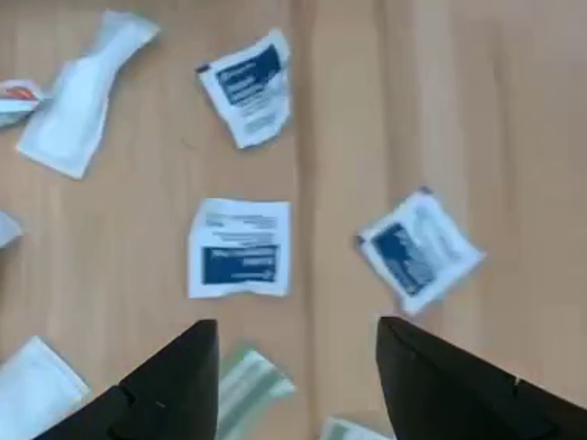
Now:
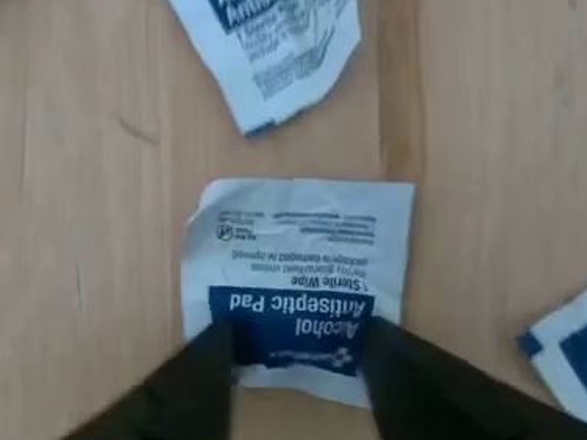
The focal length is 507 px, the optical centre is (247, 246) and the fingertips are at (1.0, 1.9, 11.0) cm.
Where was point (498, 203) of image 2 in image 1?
[346, 186]
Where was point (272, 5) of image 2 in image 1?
[251, 95]
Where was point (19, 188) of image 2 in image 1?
[131, 170]
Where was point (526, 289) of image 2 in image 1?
[358, 219]
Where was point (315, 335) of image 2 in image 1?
[253, 265]
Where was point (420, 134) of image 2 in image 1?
[315, 158]
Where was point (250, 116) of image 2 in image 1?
[242, 141]
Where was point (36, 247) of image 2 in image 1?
[139, 199]
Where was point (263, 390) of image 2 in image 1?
[230, 294]
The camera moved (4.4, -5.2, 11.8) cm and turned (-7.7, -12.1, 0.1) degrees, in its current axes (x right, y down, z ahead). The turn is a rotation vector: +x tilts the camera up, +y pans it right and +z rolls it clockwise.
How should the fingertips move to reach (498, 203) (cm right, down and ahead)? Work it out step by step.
In image 1: (346, 186)
Lens distortion: small
Without the rotation = (346, 186) rotated by (7.7, 12.1, -0.1) degrees = (468, 108)
Disparity in y = 108 - 203 = -95 px
Pixels from centre = 108 - 246 = -138 px
Depth = (focal length · move down - pixels from centre · move ahead) / disparity = (507 · (-5.2) - (-138) · 11.8) / (-95) = (-2636.4 - (-1628.4)) / (-95) = -1008 / (-95) = 10.6 cm
Right of the camera = (x - centre x) · depth / focal length = (498 - 247) · 10.6 / 507 = 5.2 cm
Down from the camera = (y - centre y) · depth / focal length = (203 - 246) · 10.6 / 507 = -0.9 cm
From the fingertips = (right, down, depth) - fingertips = (5.2, -0.9, 10.6) - (1.0, 1.9, 11.0) = (4.2, -2.8, -0.4) cm
Would the fingertips close on that exact spot? no
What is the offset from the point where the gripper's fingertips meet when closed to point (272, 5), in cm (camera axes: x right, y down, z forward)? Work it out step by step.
In image 1: (251, 95)
Lens distortion: small
Without the rotation = (251, 95) rotated by (7.7, 12.1, -0.1) degrees = (363, 12)
Disparity in x = 363 - 272 = 91 px
Pixels from centre = 363 - 247 = 116 px
Depth = (focal length · move right - pixels from centre · move ahead) / disparity = (507 · 4.4 - 116 · 11.8) / 91 = (2230.8 - 1368.8) / 91 = 862 / 91 = 9.5 cm
Right of the camera = (x - centre x) · depth / focal length = (272 - 247) · 9.5 / 507 = 0.5 cm
Down from the camera = (y - centre y) · depth / focal length = (5 - 246) · 9.5 / 507 = -4.5 cm
From the fingertips = (right, down, depth) - fingertips = (0.5, -4.5, 9.5) - (1.0, 1.9, 11.0) = (-0.5, -6.4, -1.5) cm
Would the fingertips close on that exact spot? no
